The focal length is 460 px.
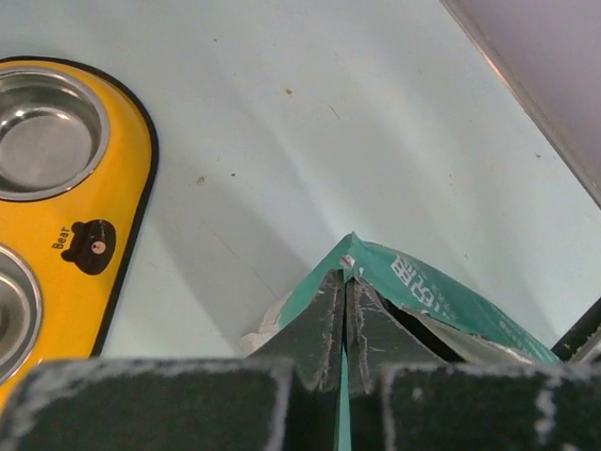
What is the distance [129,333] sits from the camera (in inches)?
17.96

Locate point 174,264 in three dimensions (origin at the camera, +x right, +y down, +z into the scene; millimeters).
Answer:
(-125, 39, 480)

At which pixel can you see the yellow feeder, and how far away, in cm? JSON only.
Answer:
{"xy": [127, 170], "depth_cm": 46.7}

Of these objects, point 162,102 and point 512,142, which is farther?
point 512,142

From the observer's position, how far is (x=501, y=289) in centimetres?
53.3

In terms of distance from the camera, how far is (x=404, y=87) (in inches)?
22.98

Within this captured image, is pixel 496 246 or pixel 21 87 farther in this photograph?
pixel 496 246

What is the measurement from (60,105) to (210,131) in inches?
5.74

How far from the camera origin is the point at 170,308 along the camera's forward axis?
1.536 feet

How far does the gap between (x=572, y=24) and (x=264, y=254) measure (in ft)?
1.626

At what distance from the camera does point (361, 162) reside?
1.787 feet

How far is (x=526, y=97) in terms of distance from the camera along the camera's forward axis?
628mm

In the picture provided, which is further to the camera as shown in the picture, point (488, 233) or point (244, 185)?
point (488, 233)

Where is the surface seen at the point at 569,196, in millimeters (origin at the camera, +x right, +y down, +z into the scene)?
(367, -40, 584)

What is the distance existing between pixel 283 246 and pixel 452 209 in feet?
0.706

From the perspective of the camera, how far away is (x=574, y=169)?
62.0 cm

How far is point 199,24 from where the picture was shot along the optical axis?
555 mm

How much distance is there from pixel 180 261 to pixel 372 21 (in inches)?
15.60
